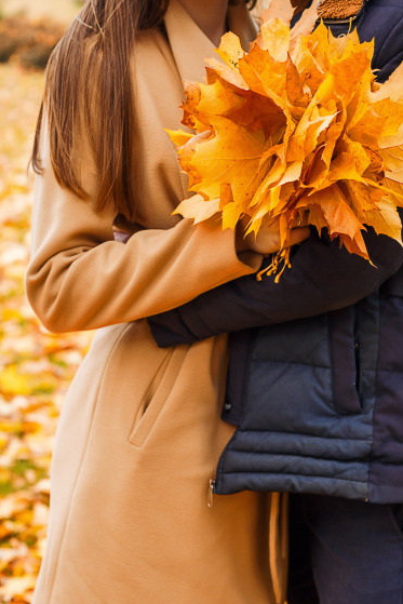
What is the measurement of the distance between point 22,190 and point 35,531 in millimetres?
4506

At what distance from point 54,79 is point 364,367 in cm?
79

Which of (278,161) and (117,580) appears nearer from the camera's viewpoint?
(278,161)

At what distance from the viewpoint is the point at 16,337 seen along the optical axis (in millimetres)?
5582

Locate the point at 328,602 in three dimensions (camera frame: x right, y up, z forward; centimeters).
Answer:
(24, -55, 186)

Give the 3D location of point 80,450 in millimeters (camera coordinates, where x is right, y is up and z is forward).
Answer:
(-231, -282, 1936)

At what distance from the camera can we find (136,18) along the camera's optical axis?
1881 mm

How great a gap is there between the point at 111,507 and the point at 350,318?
22.8 inches

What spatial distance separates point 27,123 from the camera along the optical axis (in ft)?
32.6

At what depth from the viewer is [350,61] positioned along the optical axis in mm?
1365

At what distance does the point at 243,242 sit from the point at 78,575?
72 centimetres

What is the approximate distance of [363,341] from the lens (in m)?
1.73

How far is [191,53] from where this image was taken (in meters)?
1.91

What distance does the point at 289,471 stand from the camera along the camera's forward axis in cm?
173

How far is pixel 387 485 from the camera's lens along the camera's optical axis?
1699 mm

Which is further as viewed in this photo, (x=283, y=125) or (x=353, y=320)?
(x=353, y=320)

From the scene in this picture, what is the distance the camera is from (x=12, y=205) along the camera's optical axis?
7.57 meters

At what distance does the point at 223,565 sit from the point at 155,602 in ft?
0.47

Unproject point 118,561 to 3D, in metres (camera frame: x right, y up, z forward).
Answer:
(-0.15, -0.48, 1.89)

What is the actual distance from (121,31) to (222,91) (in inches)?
19.8
